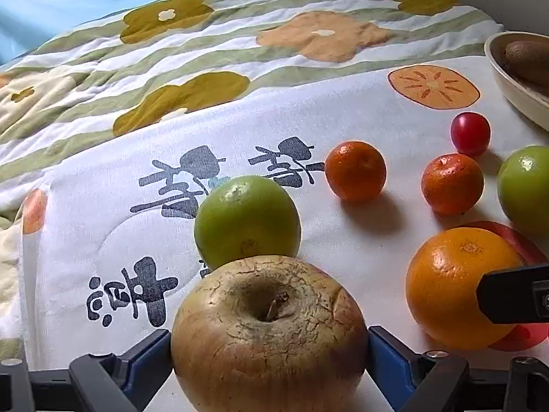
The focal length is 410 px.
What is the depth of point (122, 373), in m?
0.105
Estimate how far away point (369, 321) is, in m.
0.193
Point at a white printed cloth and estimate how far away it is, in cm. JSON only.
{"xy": [101, 214], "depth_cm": 25.8}
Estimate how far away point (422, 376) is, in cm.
10.1
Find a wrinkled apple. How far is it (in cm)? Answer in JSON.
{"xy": [269, 348], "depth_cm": 11.7}
